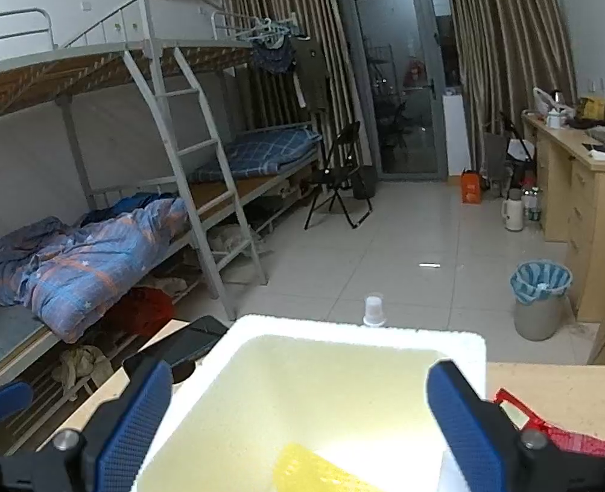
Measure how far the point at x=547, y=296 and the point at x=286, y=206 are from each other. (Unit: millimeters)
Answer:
~2268 mm
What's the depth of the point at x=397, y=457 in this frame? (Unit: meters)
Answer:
~0.248 m
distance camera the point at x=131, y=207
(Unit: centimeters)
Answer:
~179.8 cm
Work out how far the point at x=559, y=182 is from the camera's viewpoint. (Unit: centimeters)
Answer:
~181.8 cm
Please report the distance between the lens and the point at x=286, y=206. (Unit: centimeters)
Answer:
~312.7 cm
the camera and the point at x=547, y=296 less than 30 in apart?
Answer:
no
